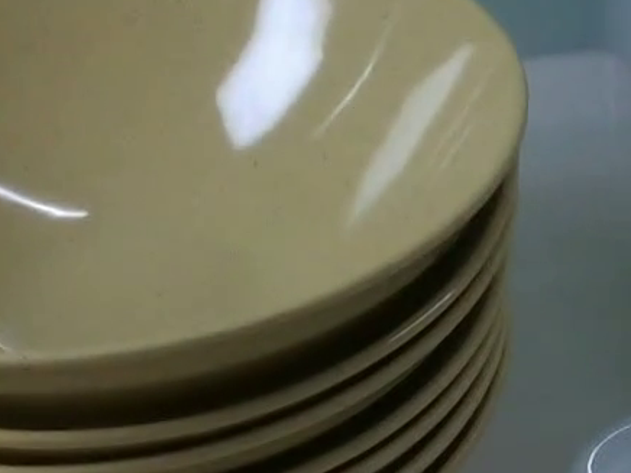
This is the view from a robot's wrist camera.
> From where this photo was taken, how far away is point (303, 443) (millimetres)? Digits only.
302
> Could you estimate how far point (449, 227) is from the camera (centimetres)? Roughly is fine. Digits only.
30
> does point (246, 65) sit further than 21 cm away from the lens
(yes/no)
Yes.
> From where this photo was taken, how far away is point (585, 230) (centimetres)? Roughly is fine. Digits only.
55
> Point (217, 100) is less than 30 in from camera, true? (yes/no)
Yes.
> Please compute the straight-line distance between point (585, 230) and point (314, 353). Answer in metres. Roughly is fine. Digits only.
0.28
